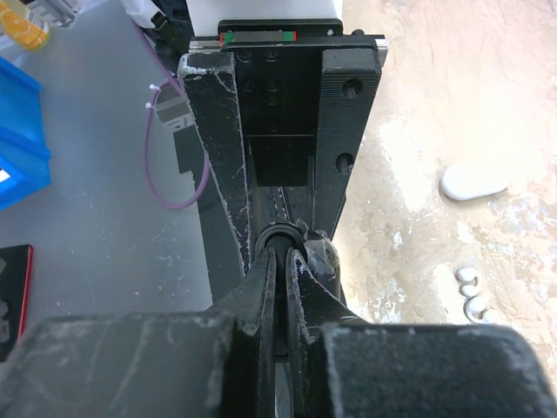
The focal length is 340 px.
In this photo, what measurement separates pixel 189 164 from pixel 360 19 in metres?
0.302

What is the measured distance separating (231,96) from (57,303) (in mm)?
468

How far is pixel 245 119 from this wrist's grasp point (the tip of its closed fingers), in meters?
0.064

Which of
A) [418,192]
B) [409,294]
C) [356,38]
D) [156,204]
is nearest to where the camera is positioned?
[356,38]

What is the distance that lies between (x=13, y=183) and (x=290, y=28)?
502 millimetres

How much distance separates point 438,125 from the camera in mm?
394

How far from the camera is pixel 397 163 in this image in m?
0.395

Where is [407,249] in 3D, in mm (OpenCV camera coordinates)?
(132, 38, 368)

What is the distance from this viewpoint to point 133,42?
0.549m

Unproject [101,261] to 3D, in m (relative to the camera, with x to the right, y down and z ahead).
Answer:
(-0.248, 0.064, 0.458)

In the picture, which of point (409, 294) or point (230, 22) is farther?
point (409, 294)

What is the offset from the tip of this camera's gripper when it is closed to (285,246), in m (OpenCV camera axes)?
(0.002, -0.004, 0.002)

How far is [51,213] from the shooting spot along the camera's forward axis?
19.77 inches

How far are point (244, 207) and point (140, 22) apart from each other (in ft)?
0.961

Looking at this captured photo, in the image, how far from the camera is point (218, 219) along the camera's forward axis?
428mm

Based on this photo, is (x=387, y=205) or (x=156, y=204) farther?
(x=156, y=204)

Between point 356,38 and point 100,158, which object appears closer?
point 356,38

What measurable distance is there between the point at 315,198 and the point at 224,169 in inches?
1.65

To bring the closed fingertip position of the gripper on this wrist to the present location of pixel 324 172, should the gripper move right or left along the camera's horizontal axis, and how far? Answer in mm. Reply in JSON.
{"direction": "right", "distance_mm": 18}

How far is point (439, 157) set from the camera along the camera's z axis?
0.384 meters

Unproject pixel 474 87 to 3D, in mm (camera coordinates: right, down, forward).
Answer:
(220, -147, 394)

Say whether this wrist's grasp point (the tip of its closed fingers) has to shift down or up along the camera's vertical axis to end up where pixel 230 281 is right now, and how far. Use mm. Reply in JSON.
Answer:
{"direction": "down", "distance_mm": 61}

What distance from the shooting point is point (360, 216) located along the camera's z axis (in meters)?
0.390

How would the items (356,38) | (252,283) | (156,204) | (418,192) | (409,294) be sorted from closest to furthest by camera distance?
(252,283), (356,38), (409,294), (418,192), (156,204)

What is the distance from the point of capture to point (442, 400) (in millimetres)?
29

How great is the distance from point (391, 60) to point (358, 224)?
0.216 metres

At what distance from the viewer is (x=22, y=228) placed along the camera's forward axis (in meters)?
0.509
